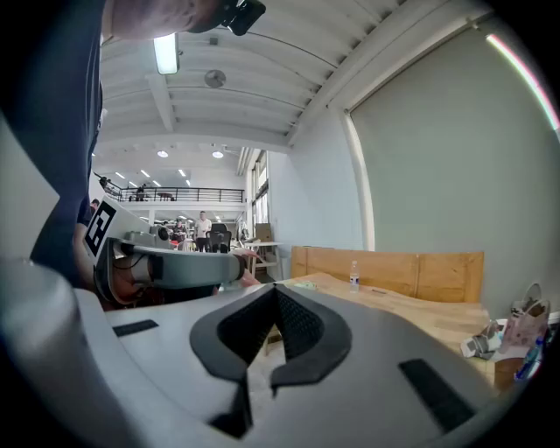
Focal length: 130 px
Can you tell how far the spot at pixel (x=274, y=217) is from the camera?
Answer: 3.04 m, roughly.
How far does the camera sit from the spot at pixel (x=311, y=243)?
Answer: Roughly 1.72 m.
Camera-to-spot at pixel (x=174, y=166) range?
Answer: I'd estimate 5.26 m.
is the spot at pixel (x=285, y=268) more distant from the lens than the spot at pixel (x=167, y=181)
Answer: no
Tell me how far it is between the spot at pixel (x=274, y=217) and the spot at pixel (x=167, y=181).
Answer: Around 6.30 m.
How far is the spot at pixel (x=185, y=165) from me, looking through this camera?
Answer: Around 5.49 m.
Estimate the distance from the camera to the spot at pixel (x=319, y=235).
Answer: I'd estimate 1.57 m.
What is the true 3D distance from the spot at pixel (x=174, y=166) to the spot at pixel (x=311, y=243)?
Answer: I get 7.28 m.
